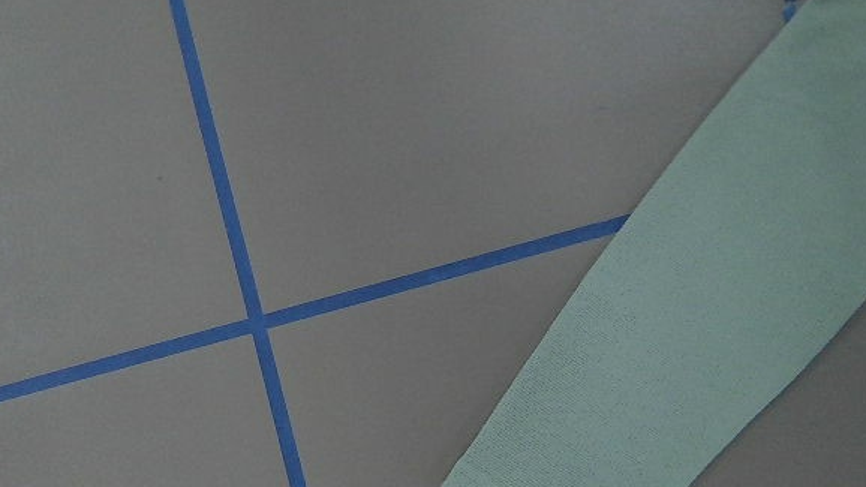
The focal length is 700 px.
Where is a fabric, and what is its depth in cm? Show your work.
Location: (740, 264)
Edges: (631, 218), (811, 357)
Apparent size = √((811 - 631)² + (357 - 218)²) = 227 px
Physical size ≈ 14.1 cm
Distance = focal length · physical size / apparent size = 700 · 14.1 / 227 = 43.5 cm
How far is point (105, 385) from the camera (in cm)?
44.9
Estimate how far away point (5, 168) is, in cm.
46.8
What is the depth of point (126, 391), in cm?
44.8
